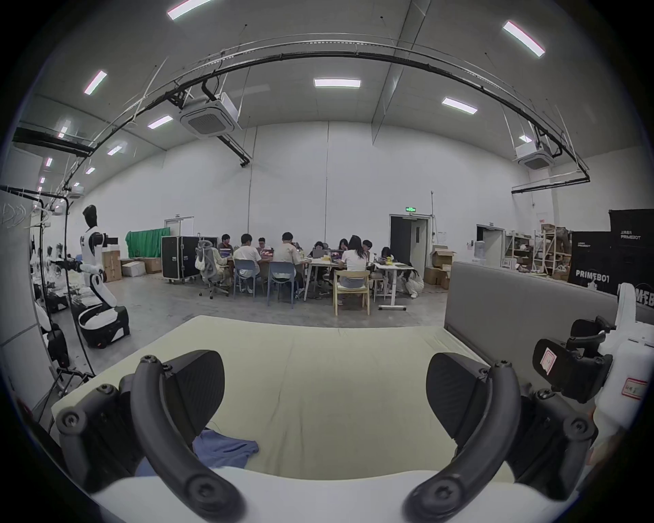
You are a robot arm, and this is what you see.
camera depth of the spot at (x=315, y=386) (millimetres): 717
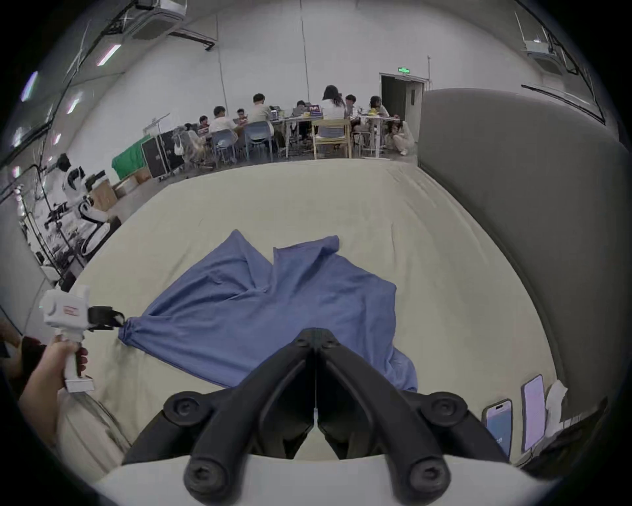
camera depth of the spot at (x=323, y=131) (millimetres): 2323
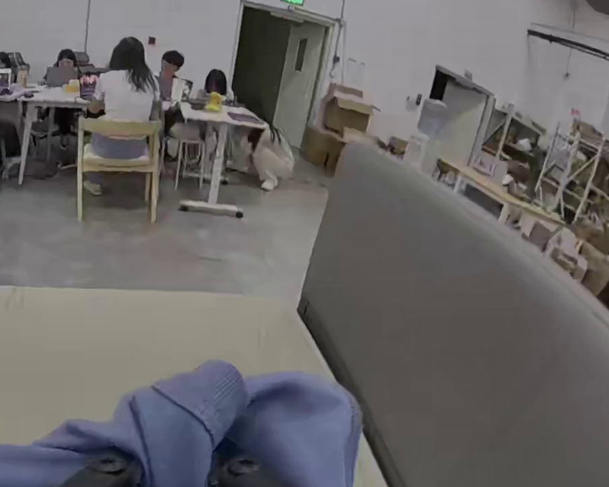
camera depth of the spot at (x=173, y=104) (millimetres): 3029
